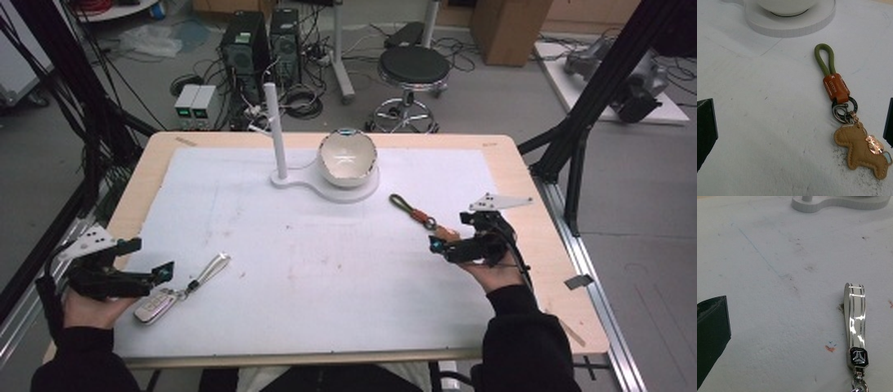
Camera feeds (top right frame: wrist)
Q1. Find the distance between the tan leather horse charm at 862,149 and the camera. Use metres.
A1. about 0.173 metres

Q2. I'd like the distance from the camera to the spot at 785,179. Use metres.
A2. about 0.165 metres

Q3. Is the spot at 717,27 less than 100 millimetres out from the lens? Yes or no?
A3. no

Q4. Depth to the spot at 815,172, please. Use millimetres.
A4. about 167 millimetres

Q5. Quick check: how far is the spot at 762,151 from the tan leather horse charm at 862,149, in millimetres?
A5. about 97 millimetres

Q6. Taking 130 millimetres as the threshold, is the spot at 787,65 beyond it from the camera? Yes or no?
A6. yes

